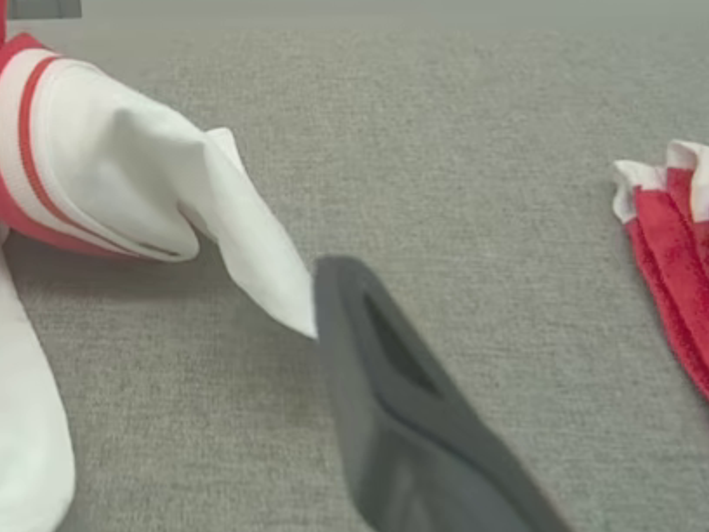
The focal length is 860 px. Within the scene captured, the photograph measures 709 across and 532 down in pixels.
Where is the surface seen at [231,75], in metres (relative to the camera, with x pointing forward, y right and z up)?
(0.346, -0.048, 0.077)

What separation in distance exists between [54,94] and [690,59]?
0.970 feet

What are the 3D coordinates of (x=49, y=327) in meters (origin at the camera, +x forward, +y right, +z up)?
(0.221, -0.080, -0.018)

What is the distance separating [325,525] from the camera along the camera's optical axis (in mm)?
193

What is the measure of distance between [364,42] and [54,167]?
212 millimetres

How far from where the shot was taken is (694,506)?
214mm

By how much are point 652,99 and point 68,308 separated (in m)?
0.245

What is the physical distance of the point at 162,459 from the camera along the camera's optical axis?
19.8 centimetres

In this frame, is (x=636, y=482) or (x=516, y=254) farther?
(x=516, y=254)

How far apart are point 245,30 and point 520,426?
240mm

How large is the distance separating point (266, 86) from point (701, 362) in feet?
0.582

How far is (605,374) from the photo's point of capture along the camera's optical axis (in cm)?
24.0

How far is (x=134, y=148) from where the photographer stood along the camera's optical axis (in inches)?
7.71

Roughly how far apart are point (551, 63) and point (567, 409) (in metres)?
0.197

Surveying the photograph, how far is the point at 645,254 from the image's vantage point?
10.78 inches

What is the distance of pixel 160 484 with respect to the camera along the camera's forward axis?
19.3 cm

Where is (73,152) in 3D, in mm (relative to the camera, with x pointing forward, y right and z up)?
(198, -66, 27)

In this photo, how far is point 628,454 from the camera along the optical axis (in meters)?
0.222

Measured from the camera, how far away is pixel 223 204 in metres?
0.194
